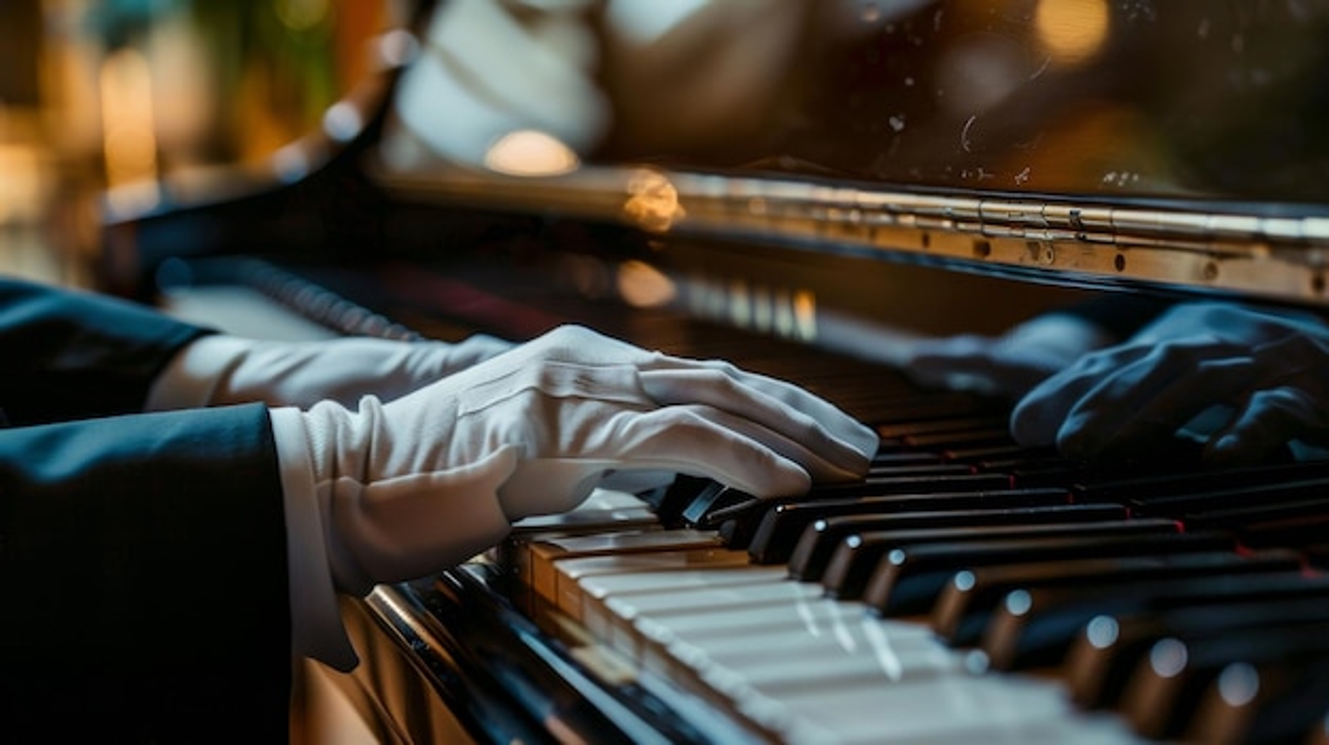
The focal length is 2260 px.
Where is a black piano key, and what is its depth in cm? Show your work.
Position in the image: (1092, 572)
Edge pixels: (935, 605), (1296, 555)
Span in pixels = sqrt((1296 - 935)^2 + (605 - 555)^2) = 364 px
True span ≈ 9.6 cm
Distance from the camera = focal length * true span / span in pixels = 2260 * 9.6 / 364 = 59.6 cm
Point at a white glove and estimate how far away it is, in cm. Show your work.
Position in the image: (550, 446)
Edge pixels: (317, 484), (869, 429)
Span in pixels = sqrt((869 - 317)^2 + (484 - 429)^2) = 555 px
True span ≈ 17.3 cm
Distance from the camera = focal length * true span / span in pixels = 2260 * 17.3 / 555 = 70.4 cm
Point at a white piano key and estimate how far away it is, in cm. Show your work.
Position in the image: (686, 601)
Edge pixels: (584, 622), (818, 586)
Span in pixels = sqrt((818 - 584)^2 + (622 - 586)^2) = 237 px
True span ≈ 6.5 cm
Distance from the camera = focal length * true span / span in pixels = 2260 * 6.5 / 237 = 62.0 cm
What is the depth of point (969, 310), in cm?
85.1
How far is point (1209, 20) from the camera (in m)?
0.73
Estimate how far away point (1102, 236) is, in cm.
72.9
